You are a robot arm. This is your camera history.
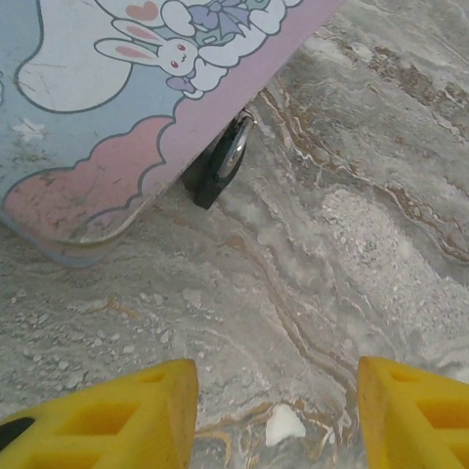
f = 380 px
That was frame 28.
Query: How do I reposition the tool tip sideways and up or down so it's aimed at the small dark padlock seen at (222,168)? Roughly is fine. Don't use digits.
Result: Two centimetres to the left, then three centimetres up
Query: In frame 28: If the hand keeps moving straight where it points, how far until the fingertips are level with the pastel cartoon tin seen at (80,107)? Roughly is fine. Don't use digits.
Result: Three centimetres
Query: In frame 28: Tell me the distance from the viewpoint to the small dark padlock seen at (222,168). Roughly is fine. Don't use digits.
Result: Fifteen centimetres
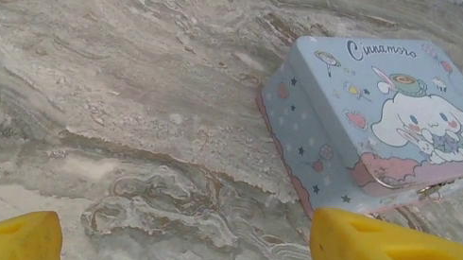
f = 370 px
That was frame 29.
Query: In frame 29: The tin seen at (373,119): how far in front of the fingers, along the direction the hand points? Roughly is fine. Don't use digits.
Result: Sixteen centimetres
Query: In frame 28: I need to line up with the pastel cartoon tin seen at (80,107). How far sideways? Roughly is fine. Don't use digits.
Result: Five centimetres to the left
